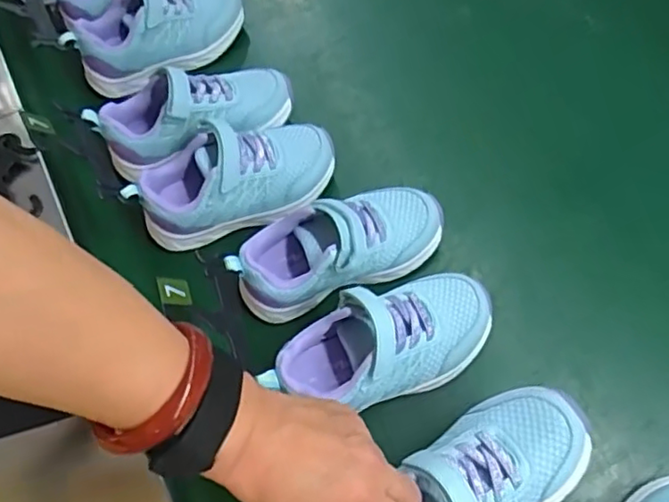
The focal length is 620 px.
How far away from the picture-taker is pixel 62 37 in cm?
54.3

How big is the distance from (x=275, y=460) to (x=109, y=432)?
8.3cm

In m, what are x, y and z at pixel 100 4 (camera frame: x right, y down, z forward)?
(-0.220, -0.231, 0.585)

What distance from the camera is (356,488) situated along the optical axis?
0.318 meters

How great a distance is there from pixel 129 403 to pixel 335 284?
0.200 m

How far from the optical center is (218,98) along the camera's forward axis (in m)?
0.512

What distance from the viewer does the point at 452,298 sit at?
0.439 metres

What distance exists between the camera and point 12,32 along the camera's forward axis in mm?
559

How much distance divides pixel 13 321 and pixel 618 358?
40.5 cm

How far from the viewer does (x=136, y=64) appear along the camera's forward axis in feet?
1.861

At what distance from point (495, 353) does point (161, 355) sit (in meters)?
0.264

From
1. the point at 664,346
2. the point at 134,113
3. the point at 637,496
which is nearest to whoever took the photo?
the point at 637,496

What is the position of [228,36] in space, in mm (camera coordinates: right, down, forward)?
(-102, -207, 599)

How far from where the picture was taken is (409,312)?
1.406ft

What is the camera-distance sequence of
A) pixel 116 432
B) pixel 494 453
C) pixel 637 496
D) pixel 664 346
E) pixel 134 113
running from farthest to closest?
pixel 134 113 → pixel 664 346 → pixel 637 496 → pixel 494 453 → pixel 116 432

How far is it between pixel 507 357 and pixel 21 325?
336 millimetres

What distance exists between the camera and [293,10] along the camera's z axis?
632mm

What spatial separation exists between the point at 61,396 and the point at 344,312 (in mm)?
195

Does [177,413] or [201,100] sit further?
[201,100]

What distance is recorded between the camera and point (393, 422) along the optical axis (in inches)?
17.66

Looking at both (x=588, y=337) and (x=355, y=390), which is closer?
(x=355, y=390)

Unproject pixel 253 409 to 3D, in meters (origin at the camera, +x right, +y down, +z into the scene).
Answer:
(-0.042, 0.082, 0.323)

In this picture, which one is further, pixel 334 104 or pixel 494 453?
pixel 334 104
